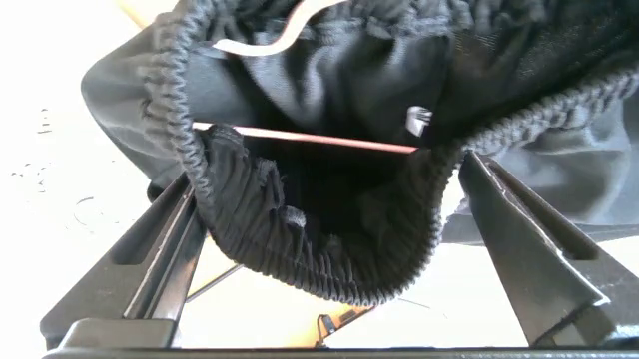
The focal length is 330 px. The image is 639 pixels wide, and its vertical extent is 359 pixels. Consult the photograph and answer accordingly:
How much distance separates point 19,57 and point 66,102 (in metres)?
0.074

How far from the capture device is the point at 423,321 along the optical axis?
91.0 centimetres

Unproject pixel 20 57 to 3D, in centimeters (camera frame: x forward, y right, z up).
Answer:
(32.7, -30.0, 12.5)

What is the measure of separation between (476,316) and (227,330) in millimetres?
908

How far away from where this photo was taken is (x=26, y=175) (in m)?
0.360

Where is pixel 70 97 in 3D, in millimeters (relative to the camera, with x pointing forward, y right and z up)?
(397, -303, 102)

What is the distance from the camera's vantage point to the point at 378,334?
3.008 ft

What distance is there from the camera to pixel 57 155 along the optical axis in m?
0.397

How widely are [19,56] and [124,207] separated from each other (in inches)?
10.75

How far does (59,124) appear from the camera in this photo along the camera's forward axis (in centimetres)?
39.3

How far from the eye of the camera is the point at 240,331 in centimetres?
117.3

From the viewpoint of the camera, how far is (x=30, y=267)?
1.301ft

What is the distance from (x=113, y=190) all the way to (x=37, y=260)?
140 millimetres

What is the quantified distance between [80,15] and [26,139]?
0.154 metres

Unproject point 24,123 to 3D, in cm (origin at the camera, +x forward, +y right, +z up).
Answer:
(35.1, -31.7, 6.2)

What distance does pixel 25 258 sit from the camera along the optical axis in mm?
388

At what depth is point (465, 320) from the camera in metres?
1.159
